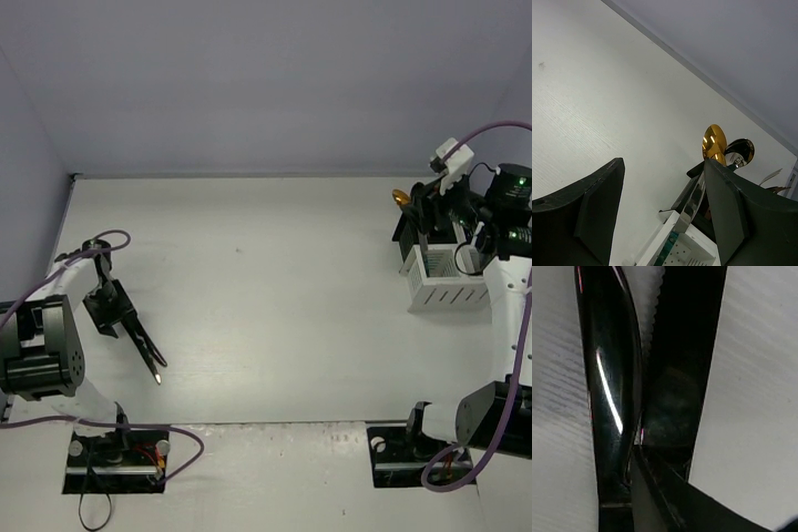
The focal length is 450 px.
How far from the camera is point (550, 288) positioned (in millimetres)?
119

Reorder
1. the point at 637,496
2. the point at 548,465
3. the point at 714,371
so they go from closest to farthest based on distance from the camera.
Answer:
the point at 637,496, the point at 714,371, the point at 548,465

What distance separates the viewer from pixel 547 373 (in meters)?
0.139

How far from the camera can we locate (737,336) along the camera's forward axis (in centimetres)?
13.7

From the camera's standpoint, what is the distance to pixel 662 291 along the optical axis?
12.2 centimetres

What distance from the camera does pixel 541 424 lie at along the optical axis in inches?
6.10

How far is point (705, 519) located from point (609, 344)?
0.197 feet

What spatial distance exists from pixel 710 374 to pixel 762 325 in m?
0.022

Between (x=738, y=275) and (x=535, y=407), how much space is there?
0.252 ft

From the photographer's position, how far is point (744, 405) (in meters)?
0.157

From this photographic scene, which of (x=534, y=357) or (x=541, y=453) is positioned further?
(x=541, y=453)

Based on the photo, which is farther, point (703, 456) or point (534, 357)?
point (703, 456)

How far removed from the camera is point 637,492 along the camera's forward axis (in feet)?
0.425

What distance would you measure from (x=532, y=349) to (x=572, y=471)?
0.061 metres

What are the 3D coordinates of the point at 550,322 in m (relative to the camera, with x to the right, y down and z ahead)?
(-0.033, -0.022, 0.126)

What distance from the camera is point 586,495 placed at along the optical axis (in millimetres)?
187

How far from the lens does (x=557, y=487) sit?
18.1 cm

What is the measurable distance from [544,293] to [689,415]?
62 mm

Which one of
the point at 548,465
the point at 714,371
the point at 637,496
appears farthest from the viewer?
the point at 548,465

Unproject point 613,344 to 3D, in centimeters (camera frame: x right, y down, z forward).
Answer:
(-1.5, -1.5, 12.5)

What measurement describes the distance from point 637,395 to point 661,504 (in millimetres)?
53

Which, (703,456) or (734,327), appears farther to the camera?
(703,456)

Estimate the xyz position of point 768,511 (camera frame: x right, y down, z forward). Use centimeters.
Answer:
(4.5, 4.9, 20.5)
